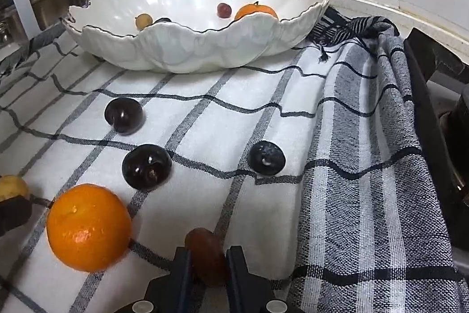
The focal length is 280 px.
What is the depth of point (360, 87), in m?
0.199
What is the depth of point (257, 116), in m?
0.189
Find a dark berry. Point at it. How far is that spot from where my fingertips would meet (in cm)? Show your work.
Where the fingertips would meet: at (210, 256), depth ~ 12.9 cm
Dark berry: at (148, 164), depth ~ 14.8 cm
Forward = object depth - fingertip depth = 14.8 - 12.9 = 1.9 cm
Right of the fingertips ~ -3.4 cm
Down from the fingertips ~ -4.5 cm
Total distance = sqrt(forward**2 + right**2 + down**2) = sqrt(1.9**2 + (-3.4)**2 + (-4.5)**2) = 6.0 cm
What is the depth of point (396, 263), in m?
0.100
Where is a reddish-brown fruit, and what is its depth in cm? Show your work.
Pixel: (205, 247)
Edge pixels: (198, 227), (218, 286)
Apparent size = sqrt((218 - 198)**2 + (286 - 227)**2) = 62 px
Physical size ~ 2.8 cm
Depth = focal length * physical size / apparent size = 280 * 2.8 / 62 = 12.6 cm
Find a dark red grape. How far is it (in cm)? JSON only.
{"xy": [123, 111], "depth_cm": 18.0}
